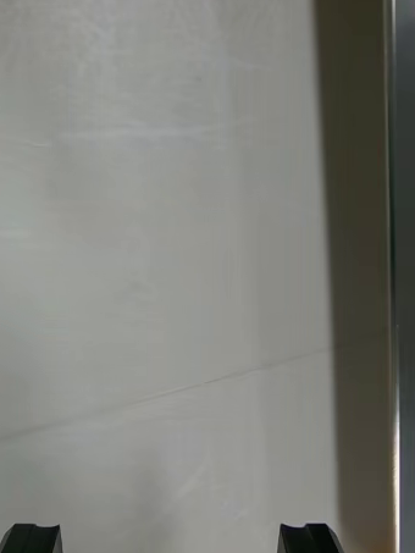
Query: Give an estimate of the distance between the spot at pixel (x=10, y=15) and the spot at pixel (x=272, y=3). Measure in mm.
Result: roughly 83 mm
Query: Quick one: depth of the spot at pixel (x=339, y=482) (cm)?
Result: roughly 22.3 cm
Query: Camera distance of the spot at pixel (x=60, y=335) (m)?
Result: roughly 0.164 m
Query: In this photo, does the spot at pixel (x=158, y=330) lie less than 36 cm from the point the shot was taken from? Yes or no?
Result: yes
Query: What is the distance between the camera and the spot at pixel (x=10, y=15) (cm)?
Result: roughly 13.9 cm
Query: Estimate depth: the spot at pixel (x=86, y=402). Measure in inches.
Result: roughly 6.8 in
